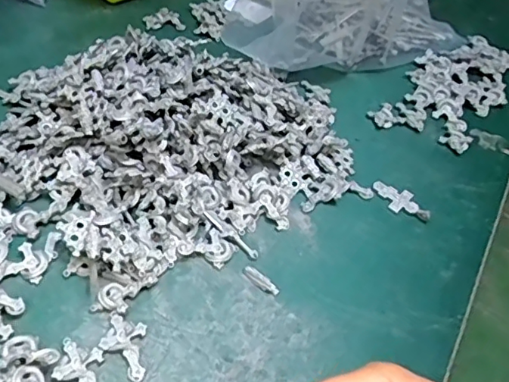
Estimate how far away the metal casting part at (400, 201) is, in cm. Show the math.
Edges: (375, 193), (429, 211)
Physical span ≈ 5.4 cm
Span in pixels = sqrt((429 - 375)^2 + (211 - 193)^2) = 57 px
Focal length ≈ 520 px
Distance = focal length * physical span / span in pixels = 520 * 5.4 / 57 = 49.3 cm
